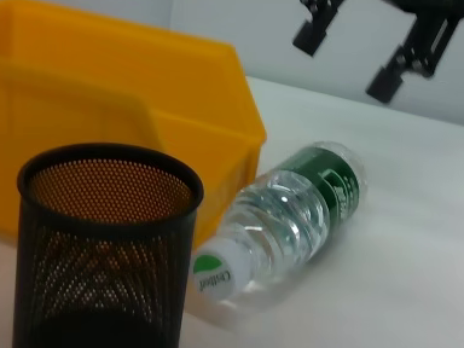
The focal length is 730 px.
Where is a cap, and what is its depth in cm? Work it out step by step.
Position in the image: (220, 272)
Opposite edges: (221, 237), (221, 300)
Apparent span = 300 - 237 = 63 px
Real span ≈ 3.4 cm
Depth = focal length × real span / apparent span = 730 × 3.4 / 63 = 39.4 cm
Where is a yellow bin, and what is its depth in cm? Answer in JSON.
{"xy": [11, 79], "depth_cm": 42.5}
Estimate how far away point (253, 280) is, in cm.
42.6
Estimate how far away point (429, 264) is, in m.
0.506
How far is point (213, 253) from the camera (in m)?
0.399
